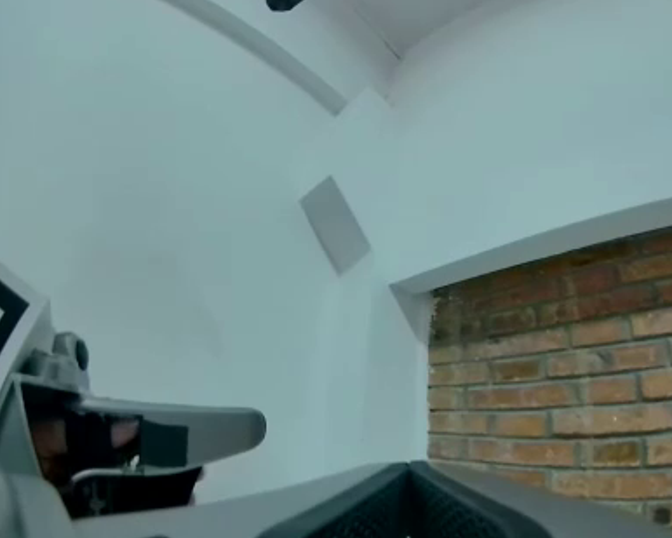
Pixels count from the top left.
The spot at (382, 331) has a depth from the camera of 59 centimetres.
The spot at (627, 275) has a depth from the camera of 32 centimetres.
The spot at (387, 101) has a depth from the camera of 101 centimetres.
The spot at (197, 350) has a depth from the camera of 50 centimetres.
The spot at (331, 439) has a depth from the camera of 51 centimetres.
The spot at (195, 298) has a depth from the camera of 53 centimetres.
